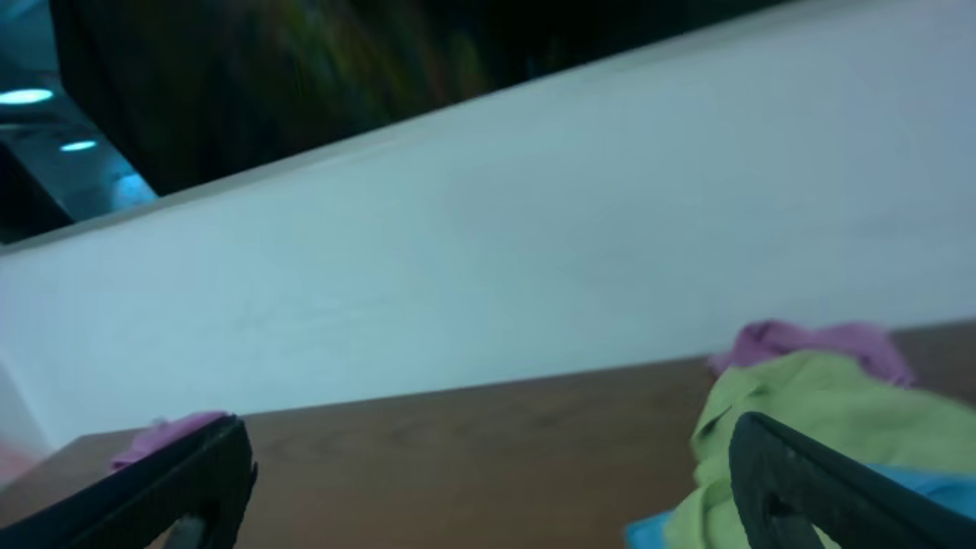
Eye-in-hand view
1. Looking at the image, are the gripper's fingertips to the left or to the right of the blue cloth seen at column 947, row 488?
left
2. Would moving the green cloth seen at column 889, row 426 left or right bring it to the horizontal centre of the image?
left
